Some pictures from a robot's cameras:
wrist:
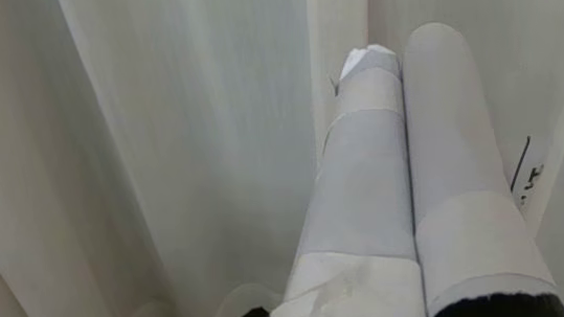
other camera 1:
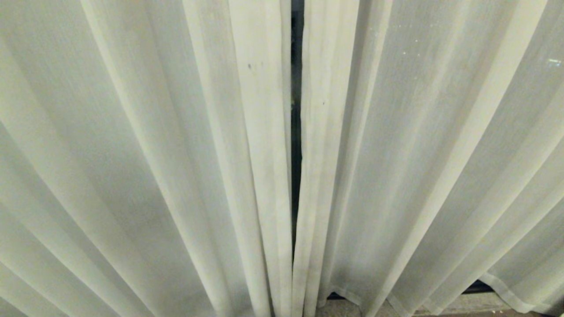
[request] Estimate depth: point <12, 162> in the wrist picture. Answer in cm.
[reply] 51.7
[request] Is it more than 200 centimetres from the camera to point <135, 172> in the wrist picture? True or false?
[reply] false
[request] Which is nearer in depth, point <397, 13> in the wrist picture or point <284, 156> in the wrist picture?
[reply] point <397, 13> in the wrist picture
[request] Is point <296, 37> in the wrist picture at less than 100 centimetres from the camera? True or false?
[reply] true
